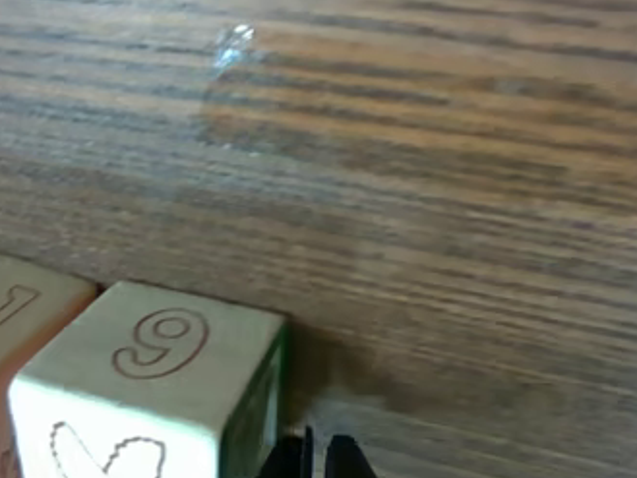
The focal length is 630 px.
What's the camera's distance to point column 612, row 49, in meters?

approx. 0.074 meters

How far is point column 593, row 159 from where the picture was taken, in meters?

approx. 0.079 meters

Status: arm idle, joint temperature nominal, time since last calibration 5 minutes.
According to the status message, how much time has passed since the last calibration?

5 minutes

How far into the scene is point column 481, row 144, counting from the camera, in meters?

approx. 0.082 meters

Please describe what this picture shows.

The picture shows two pale-topped blocks with engraved outlines at the lower left of a brown wood-grained surface, with two dark gripper tips visible at the bottom edge.

Where along the depth axis is the pale cube at column 140, row 420, counting from the camera, in meters?

approx. 0.081 meters

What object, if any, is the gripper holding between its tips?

Nothing

